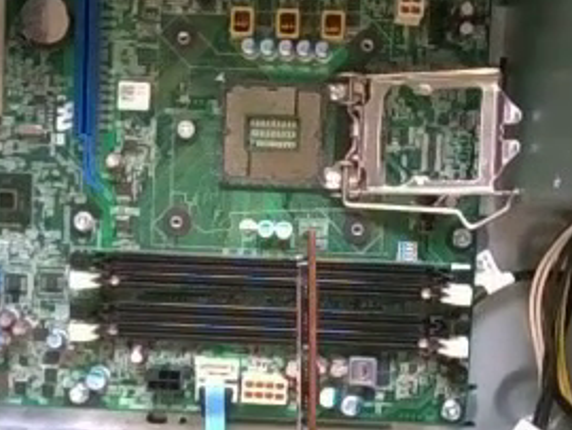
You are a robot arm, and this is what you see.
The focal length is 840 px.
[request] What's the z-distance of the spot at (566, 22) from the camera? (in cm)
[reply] about 28.8 cm
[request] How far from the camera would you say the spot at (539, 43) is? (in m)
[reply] about 0.318 m
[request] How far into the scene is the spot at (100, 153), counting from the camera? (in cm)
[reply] about 35.0 cm
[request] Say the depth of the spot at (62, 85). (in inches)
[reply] about 13.8 in
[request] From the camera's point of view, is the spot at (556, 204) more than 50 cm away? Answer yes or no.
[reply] no
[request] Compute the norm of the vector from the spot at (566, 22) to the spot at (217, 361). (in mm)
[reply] about 181 mm
